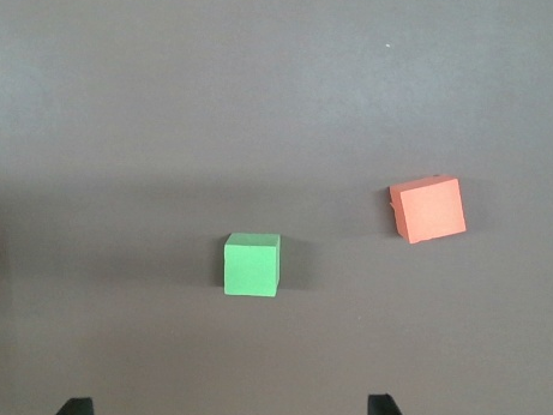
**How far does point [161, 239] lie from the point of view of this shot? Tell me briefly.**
Along the camera's viewing axis, point [161, 239] is 582mm out.

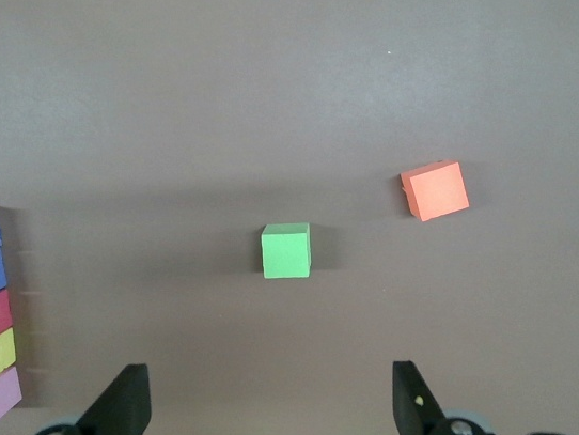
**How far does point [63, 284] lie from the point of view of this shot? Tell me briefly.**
Along the camera's viewing axis, point [63, 284] is 631mm out.

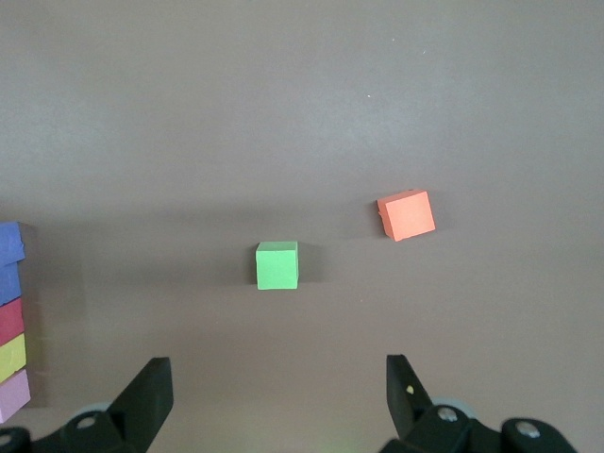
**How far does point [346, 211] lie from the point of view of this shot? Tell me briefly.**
Along the camera's viewing axis, point [346, 211] is 583mm out.

